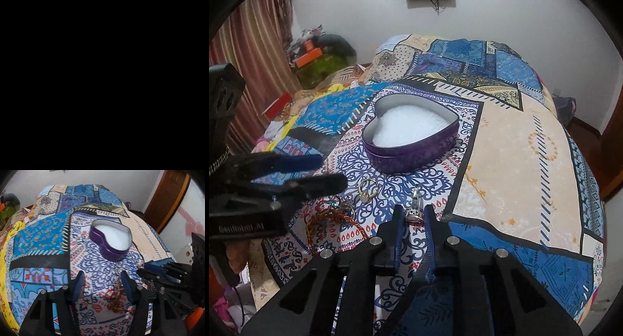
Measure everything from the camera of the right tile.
the patchwork bedspread at (519, 154) depth from viewpoint (centimeters): 16.1
the spot at pixel (278, 166) depth value (centimeters): 12.1
camera depth of the pale stone at (414, 213) (centimeters): 11.9
depth to the spot at pixel (406, 170) (centimeters): 15.4
